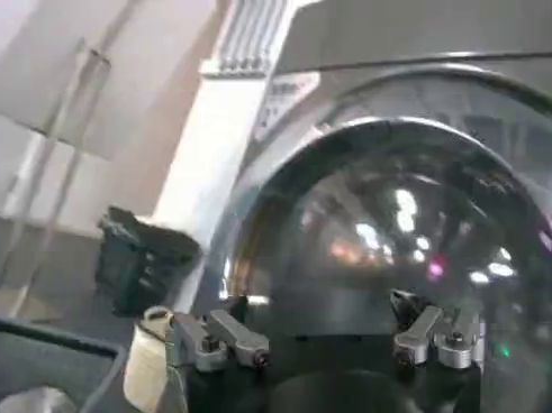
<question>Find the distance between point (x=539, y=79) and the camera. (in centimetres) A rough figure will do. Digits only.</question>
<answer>37</answer>
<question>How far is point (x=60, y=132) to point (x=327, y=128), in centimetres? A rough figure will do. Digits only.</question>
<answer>132</answer>
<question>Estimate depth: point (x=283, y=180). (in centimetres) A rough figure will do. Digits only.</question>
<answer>55</answer>
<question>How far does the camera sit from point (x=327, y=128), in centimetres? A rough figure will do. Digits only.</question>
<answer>52</answer>
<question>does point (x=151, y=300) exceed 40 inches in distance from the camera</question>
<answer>yes</answer>
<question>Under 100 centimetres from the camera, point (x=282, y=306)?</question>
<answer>yes</answer>
